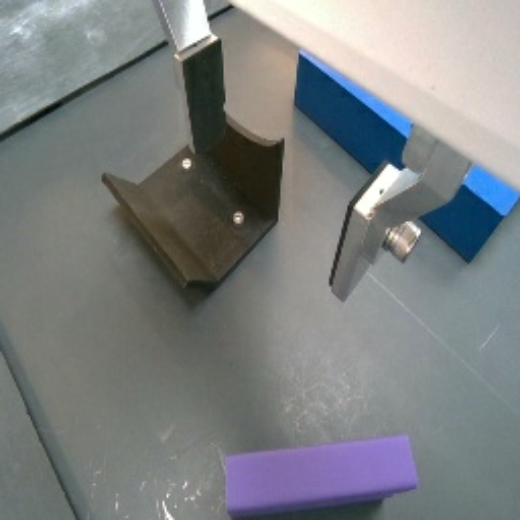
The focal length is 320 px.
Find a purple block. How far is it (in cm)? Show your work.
Location: (372, 470)
Edge pixels: (227, 487), (412, 465)
Apparent span = √((412 - 227)² + (487 - 465)²) = 186 px
Real span ≈ 9.8 cm
Depth = focal length · real span / apparent span = 320 · 9.8 / 186 = 16.9 cm
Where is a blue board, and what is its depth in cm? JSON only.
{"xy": [372, 133], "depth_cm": 30.9}
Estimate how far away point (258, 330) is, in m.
0.255
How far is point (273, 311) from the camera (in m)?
0.262
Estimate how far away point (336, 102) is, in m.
0.329
